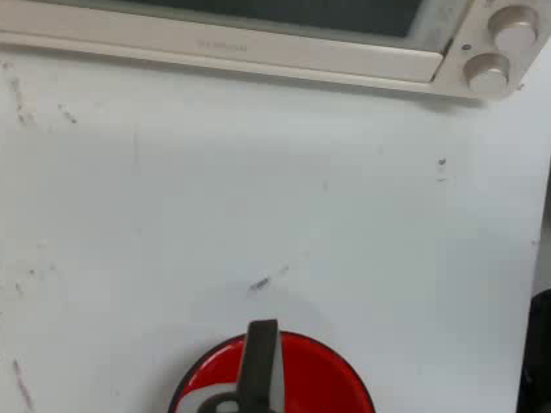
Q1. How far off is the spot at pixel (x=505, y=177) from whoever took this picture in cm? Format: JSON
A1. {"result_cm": 77.7}

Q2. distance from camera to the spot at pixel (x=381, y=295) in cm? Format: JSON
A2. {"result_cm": 70.3}

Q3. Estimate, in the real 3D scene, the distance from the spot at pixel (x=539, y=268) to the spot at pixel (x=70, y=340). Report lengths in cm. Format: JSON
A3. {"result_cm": 101.4}

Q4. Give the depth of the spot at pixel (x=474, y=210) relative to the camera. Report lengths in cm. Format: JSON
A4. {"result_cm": 75.5}

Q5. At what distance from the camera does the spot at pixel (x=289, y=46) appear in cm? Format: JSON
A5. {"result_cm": 73.4}

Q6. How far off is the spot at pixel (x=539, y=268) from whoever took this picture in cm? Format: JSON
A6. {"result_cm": 143.2}

